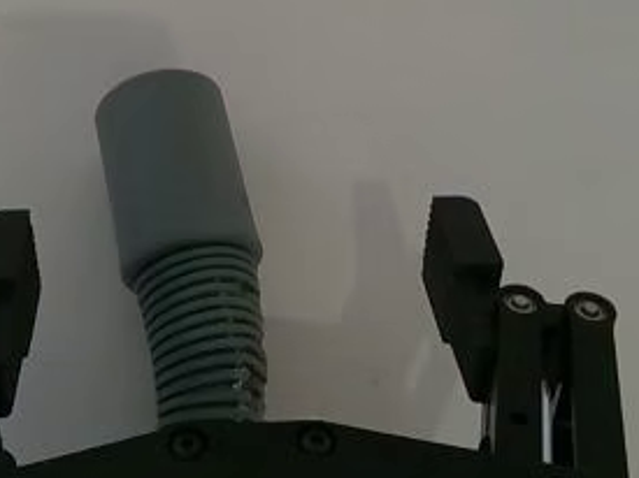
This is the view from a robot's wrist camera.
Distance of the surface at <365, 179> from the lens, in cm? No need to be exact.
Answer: Close to 20 cm.
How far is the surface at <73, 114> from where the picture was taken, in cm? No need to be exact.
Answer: Maybe 19 cm.
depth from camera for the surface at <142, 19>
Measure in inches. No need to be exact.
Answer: About 8 in from the camera.
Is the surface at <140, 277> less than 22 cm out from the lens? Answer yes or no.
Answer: Yes.
